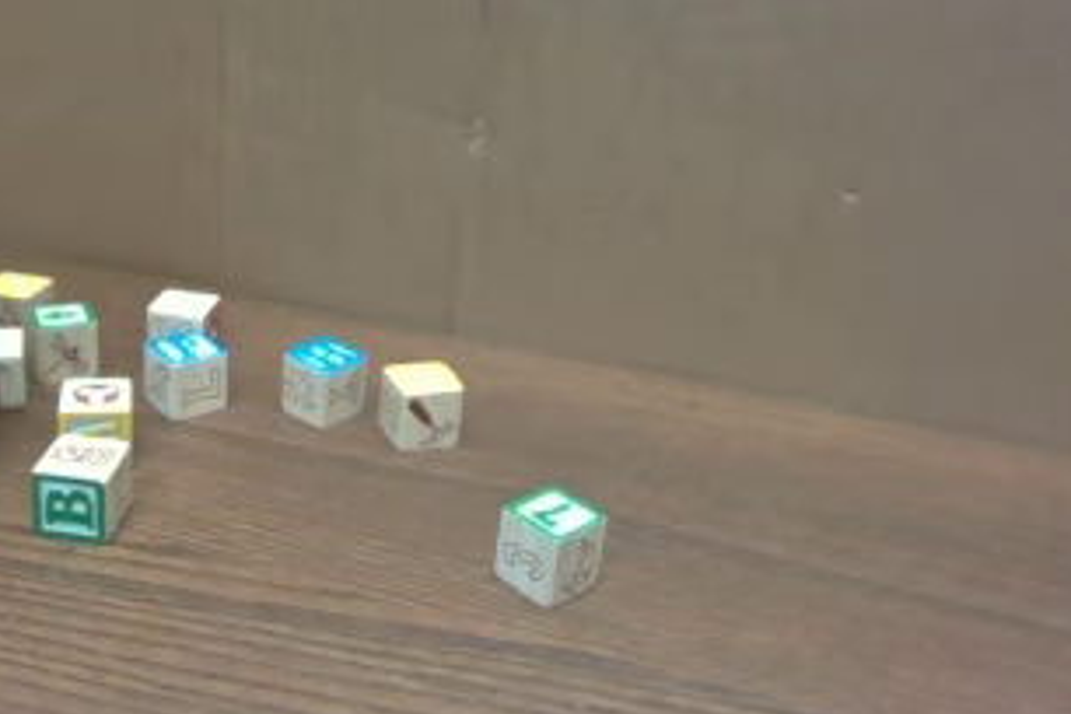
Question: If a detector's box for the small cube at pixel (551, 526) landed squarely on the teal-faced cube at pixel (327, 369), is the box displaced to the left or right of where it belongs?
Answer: left

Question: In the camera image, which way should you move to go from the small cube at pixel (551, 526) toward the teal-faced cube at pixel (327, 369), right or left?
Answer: left

